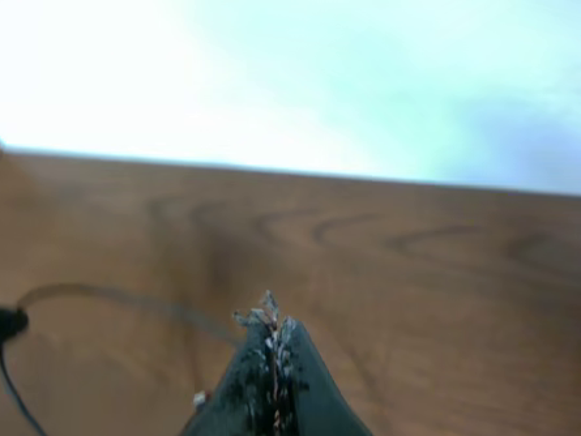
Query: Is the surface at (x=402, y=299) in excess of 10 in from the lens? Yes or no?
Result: yes
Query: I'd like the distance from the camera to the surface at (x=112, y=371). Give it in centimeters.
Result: That's 53.5 cm.
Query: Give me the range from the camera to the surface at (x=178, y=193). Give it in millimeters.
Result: I'd estimate 709 mm.
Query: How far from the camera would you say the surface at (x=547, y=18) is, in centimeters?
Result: It's 38.2 cm away.
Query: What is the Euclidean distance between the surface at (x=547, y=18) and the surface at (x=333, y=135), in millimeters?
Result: Close to 266 mm.
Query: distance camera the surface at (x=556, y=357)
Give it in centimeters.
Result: 43.4 cm from the camera.
